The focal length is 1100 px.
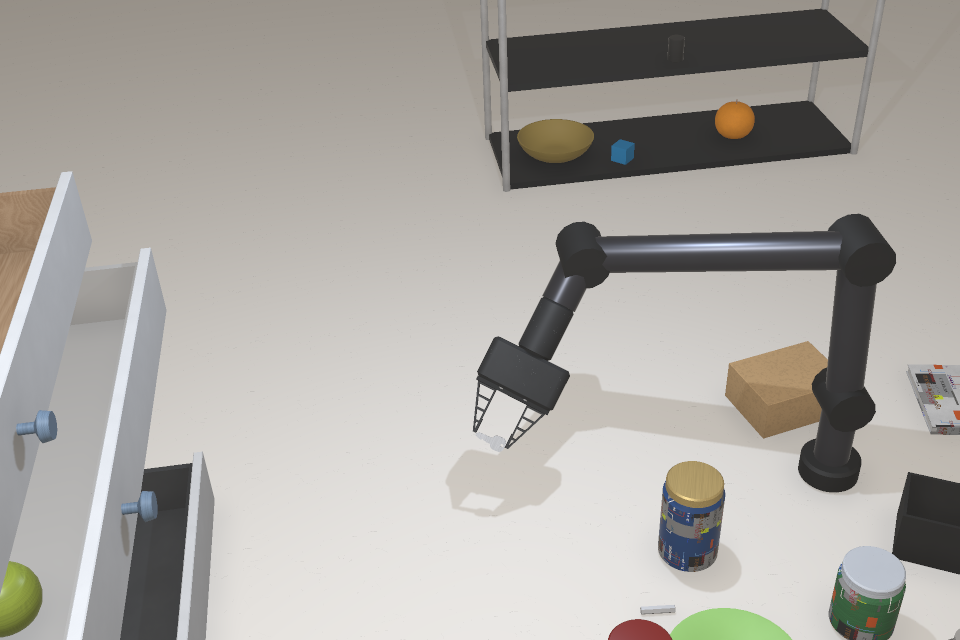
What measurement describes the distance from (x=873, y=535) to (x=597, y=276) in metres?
0.490

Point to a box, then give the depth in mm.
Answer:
(777, 388), 1561 mm

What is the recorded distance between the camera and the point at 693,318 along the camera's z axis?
1811mm

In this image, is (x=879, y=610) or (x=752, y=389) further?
(x=752, y=389)

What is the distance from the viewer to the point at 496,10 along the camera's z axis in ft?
9.777

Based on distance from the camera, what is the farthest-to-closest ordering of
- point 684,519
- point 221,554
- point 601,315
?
point 601,315
point 221,554
point 684,519

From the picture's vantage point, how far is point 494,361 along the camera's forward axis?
1.393 m

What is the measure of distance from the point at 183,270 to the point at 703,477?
42.34 inches

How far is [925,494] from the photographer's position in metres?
1.406

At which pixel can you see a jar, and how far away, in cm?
[867,594], 123.0 cm

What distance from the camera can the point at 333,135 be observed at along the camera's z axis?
7.888 feet

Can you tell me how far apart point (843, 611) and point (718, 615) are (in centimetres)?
14.2

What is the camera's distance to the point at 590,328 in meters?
1.799

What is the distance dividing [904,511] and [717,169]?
3.361 feet

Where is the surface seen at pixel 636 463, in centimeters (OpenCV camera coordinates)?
(21.9, 20.1, 153.9)

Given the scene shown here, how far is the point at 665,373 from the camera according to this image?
169.8cm

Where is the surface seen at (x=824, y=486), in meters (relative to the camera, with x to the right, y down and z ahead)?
(0.461, 0.223, 1.472)

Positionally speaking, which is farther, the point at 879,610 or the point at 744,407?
the point at 744,407

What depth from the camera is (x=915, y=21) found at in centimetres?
280.8
